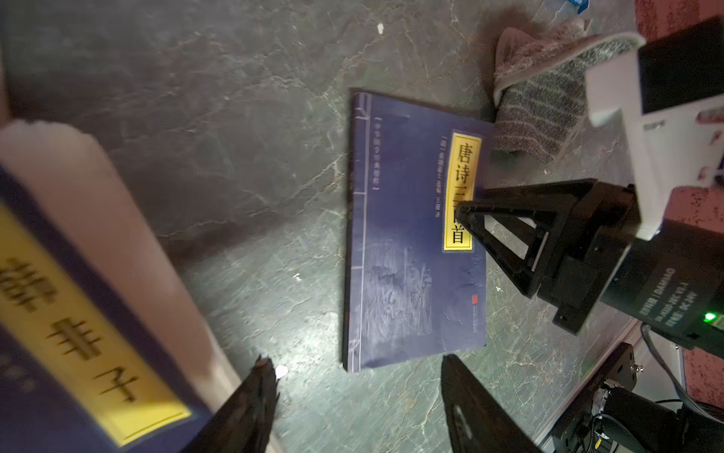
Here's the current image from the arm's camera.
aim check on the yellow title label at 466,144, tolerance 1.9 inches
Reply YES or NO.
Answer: NO
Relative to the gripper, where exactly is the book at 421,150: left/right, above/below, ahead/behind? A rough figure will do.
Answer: 2 inches right, 2 inches up, 6 inches forward
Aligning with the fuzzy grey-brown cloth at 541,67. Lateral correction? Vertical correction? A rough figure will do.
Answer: 6 inches right, 4 inches up
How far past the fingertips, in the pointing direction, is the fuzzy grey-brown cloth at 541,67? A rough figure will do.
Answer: 7 inches
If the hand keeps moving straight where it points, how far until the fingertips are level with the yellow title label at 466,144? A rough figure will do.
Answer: 7 inches
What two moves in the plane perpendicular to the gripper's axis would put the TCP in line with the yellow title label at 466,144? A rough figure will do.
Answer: 4 inches right, 2 inches up
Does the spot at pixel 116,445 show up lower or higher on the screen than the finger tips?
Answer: lower
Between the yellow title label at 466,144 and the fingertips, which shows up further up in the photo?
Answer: the yellow title label at 466,144
